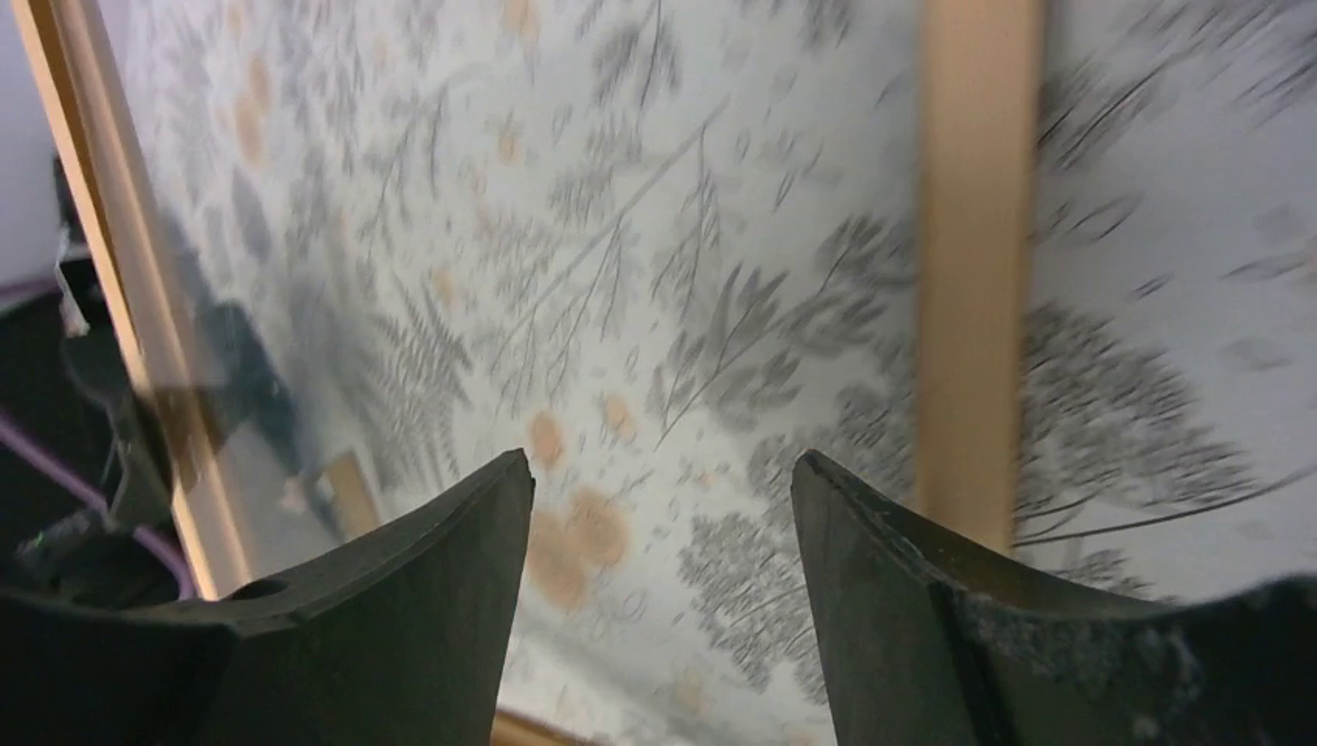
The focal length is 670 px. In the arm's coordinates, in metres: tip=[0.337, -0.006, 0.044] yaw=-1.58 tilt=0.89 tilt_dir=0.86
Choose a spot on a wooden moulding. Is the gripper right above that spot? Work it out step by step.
Wooden moulding: pixel (980, 70)
Where the gripper would land: (773, 408)
Gap right in the picture ≈ 0.043 m
Gap up in the picture ≈ 0.079 m
Picture right, in the arm's axes = (cos(yaw), sin(yaw)) = (cos(-1.58), sin(-1.58)) = (-0.009, -1.000)
Picture up, in the arm's axes = (-sin(yaw), cos(yaw)) = (1.000, -0.009)
Move = gap right × picture right + gap up × picture up = 0.043 × (-0.009, -1.000) + 0.079 × (1.000, -0.009) = (0.079, -0.044) m
Goal = tip + move = (0.337, -0.006) + (0.079, -0.044) = (0.416, -0.050) m
Distance to move = √(0.079² + (-0.044)²) = 0.090 m
Lined up (within 0.02 m)? 0.090 ≥ 0.02, so no
